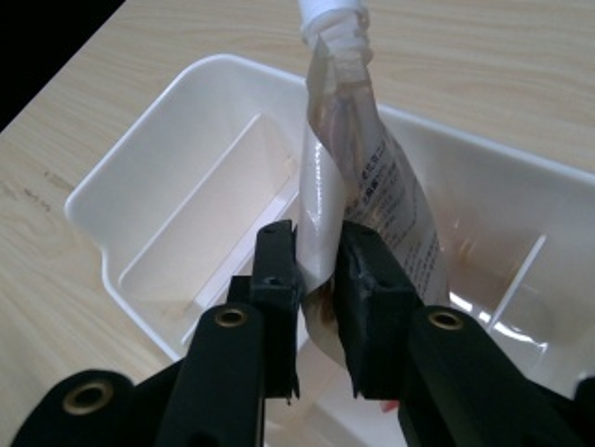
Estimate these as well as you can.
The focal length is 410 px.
I'd like the distance from the camera to pixel x=387, y=40. Measure in centimetres. -> Roughly 31.9 cm.
I'd like the distance from the camera to the white divided tray near x=160, y=140. Measure in centimetres. -> Roughly 22.6 cm.
I'd like the distance from the camera to pixel x=43, y=265. Measure in centimetres. -> Roughly 31.5 cm.
I'd like the distance from the camera to pixel x=354, y=250. Measure in centimetres. -> Roughly 8.8 cm.
I'd like the distance from the camera to pixel x=564, y=347. Measure in centimetres. -> Roughly 19.4 cm.
